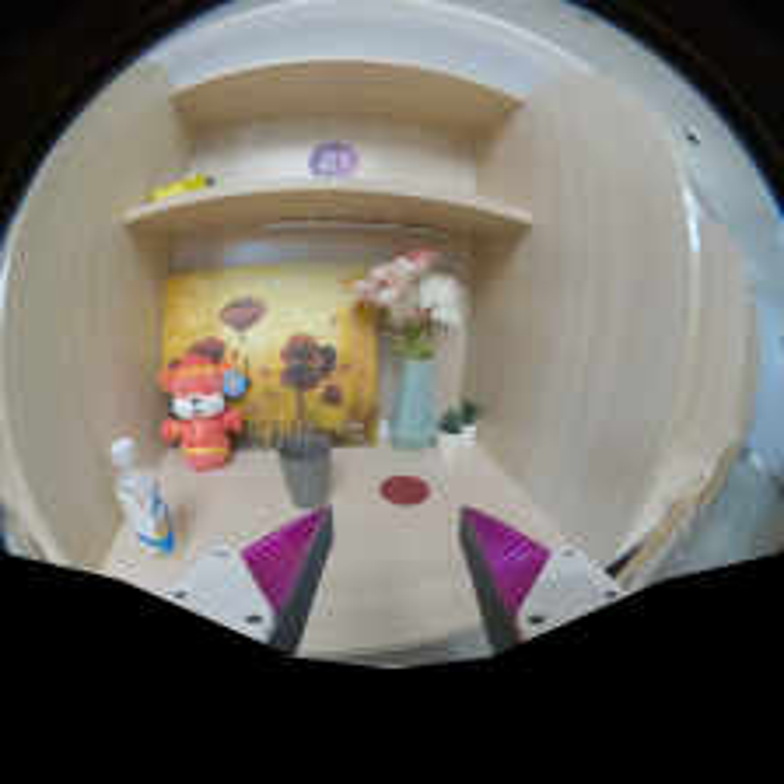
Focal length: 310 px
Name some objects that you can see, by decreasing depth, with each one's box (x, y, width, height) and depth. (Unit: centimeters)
small potted plant: [462, 399, 21, 49], 68.7 cm
small potted plant: [438, 406, 24, 49], 66.4 cm
teal vase: [388, 360, 50, 92], 63.2 cm
poppy flower painting: [161, 262, 217, 186], 62.7 cm
dark red round coaster: [382, 476, 48, 28], 53.9 cm
pink and white flower bouquet: [354, 248, 112, 112], 53.6 cm
gray cup: [276, 434, 56, 77], 50.6 cm
red bear figurine: [161, 354, 81, 118], 50.2 cm

